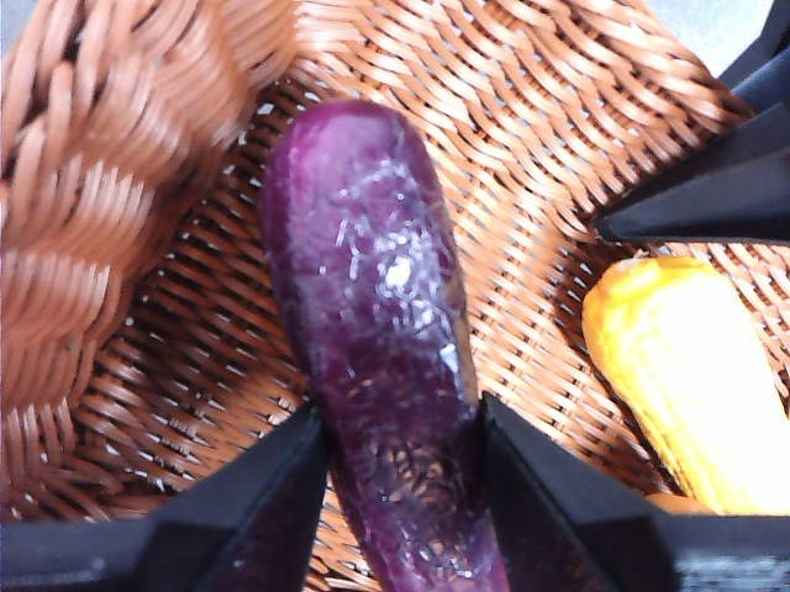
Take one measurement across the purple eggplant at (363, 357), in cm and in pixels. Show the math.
Actual size ≈ 3.0 cm
Edge pixels: (304, 370), (467, 336)
Size in the image = √((467 − 304)² + (370 − 336)²) = 167 px
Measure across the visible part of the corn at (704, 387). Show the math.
Actual size ≈ 4.3 cm
Edge pixels: (640, 425), (764, 352)
Size in the image = √((764 − 640)² + (425 − 352)²) = 144 px
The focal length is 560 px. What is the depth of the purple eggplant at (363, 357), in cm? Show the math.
Depth = focal length × actual size ÷ size in the image = 560 × 3.0 ÷ 167 = 10.1 cm
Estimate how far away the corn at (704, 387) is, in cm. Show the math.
Depth = focal length × actual size ÷ size in the image = 560 × 4.3 ÷ 144 = 16.7 cm
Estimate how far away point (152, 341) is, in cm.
17.0
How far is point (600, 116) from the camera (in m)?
0.171
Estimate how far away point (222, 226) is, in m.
0.172
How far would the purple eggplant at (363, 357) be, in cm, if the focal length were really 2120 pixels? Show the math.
Depth = focal length × actual size ÷ size in the image = 2120 × 3.0 ÷ 167 = 38.1 cm
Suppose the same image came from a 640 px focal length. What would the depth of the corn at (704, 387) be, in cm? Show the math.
Depth = focal length × actual size ÷ size in the image = 640 × 4.3 ÷ 144 = 19.1 cm
